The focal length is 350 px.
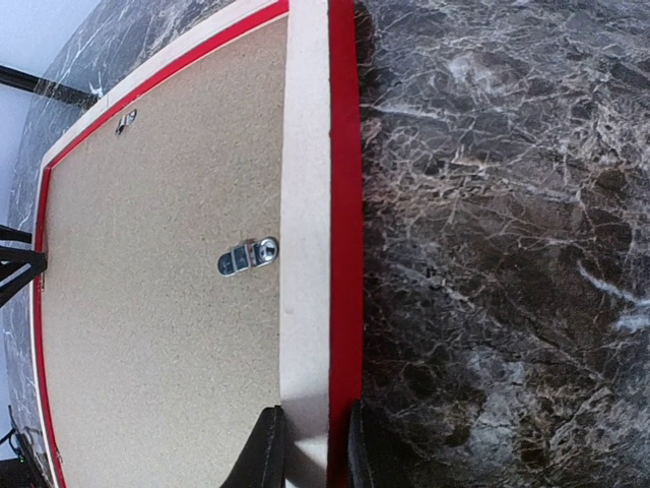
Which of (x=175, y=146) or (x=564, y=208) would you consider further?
(x=175, y=146)

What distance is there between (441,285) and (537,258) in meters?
0.027

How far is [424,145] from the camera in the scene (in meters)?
0.095

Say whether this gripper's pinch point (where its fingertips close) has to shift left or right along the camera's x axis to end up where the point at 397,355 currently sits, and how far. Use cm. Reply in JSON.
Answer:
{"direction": "right", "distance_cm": 2.3}

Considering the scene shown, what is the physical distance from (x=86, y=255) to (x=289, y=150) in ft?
0.566

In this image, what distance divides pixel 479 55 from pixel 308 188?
67 mm

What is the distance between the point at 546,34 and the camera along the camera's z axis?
75 mm

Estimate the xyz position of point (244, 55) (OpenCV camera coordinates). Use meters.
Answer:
(-0.029, -0.078, 0.127)

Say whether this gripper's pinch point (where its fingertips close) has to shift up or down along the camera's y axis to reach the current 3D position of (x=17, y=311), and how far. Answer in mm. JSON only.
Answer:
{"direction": "down", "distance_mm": 48}

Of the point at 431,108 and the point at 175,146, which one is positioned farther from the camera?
the point at 175,146

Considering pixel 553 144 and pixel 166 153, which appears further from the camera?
pixel 166 153

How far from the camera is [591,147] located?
0.227ft

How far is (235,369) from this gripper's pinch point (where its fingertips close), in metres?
0.037

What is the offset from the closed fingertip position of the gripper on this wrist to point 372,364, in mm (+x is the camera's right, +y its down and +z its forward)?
(16, -16, 5)

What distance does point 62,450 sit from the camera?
0.756 feet

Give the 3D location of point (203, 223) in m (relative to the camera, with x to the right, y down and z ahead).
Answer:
(-0.043, -0.008, 0.128)

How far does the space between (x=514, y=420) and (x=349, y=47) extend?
12.4 cm

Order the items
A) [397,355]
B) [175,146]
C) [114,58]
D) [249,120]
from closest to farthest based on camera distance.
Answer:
[397,355] < [249,120] < [175,146] < [114,58]

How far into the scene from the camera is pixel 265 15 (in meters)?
0.121

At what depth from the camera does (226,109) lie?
5.02 inches

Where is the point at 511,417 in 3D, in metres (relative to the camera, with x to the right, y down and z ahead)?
(0.052, 0.046, 0.075)

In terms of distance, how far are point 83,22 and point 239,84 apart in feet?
1.512

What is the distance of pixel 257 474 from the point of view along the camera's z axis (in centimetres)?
6.1

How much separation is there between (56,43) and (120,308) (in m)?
0.601

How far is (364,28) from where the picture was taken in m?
0.109

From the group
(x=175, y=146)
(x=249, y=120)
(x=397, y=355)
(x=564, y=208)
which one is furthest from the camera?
(x=175, y=146)

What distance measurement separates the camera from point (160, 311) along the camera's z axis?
14.0cm
